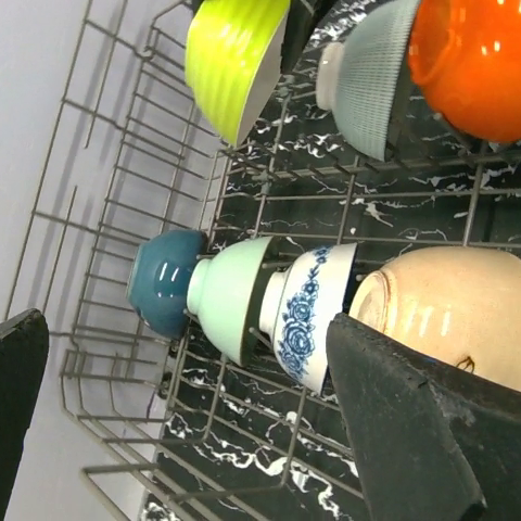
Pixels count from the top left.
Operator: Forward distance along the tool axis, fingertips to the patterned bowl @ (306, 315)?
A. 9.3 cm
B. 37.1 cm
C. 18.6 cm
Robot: A.
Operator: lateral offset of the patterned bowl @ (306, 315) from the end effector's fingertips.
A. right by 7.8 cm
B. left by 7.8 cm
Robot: A.
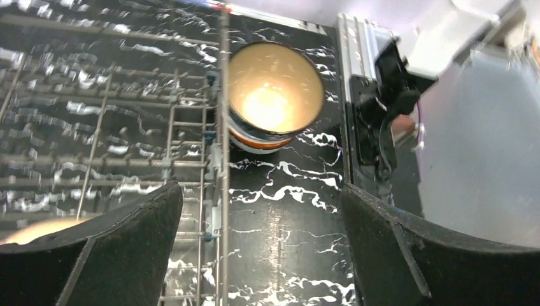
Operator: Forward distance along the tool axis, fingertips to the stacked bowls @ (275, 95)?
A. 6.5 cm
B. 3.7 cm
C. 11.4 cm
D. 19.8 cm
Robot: D.
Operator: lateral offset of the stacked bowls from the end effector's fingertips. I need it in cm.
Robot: right by 1.5 cm
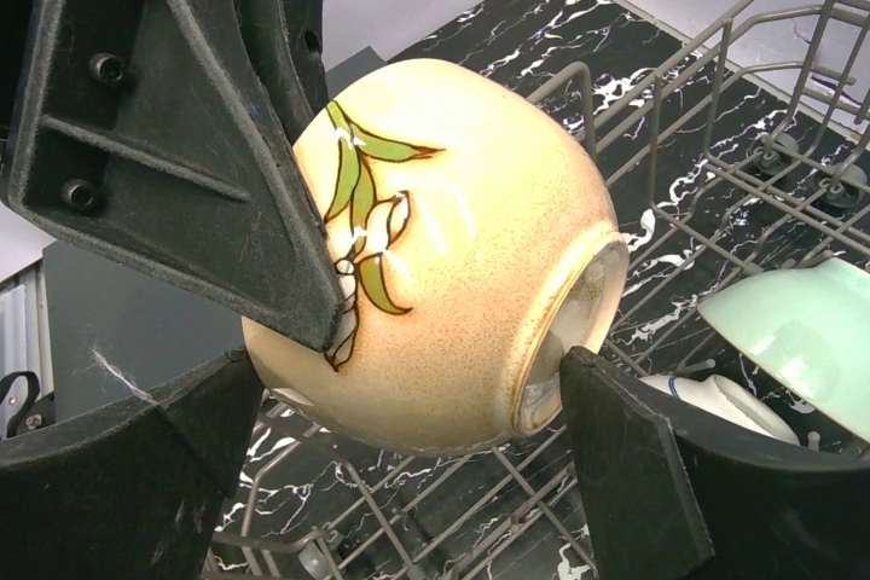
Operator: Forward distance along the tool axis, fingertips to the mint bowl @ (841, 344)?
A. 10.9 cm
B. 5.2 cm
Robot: B.
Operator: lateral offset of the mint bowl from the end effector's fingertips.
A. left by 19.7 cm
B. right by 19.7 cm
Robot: B.
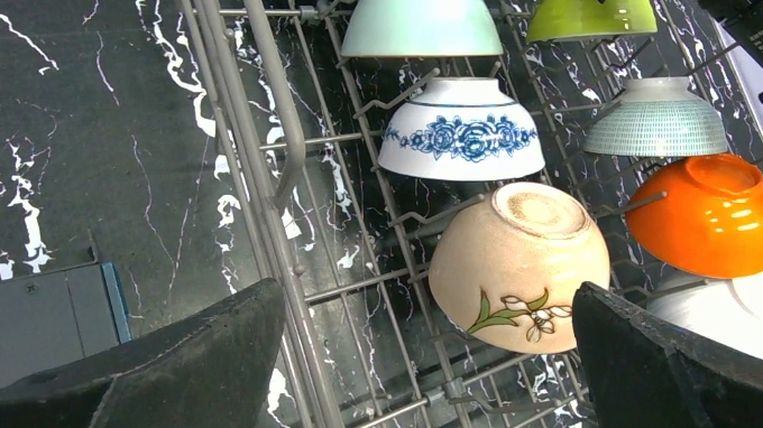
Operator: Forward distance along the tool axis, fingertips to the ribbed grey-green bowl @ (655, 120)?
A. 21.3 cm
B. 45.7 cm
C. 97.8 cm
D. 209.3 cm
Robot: A.
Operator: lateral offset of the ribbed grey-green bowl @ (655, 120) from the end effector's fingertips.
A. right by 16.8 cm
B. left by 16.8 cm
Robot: A.
